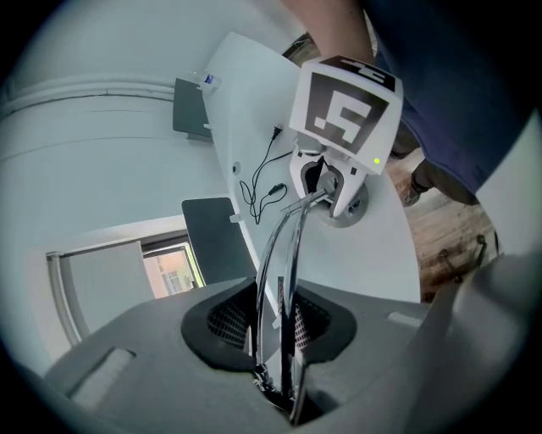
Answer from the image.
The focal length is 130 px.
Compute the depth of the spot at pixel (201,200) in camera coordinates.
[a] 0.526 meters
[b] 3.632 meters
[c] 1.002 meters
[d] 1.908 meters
[a]

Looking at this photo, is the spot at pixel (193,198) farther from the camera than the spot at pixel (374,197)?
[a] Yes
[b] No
[a]

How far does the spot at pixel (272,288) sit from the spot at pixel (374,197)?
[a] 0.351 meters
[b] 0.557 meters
[b]

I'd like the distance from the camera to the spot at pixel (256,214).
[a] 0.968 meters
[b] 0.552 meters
[b]

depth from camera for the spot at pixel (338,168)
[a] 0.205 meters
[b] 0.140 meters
[b]

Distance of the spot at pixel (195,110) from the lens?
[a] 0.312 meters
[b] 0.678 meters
[b]

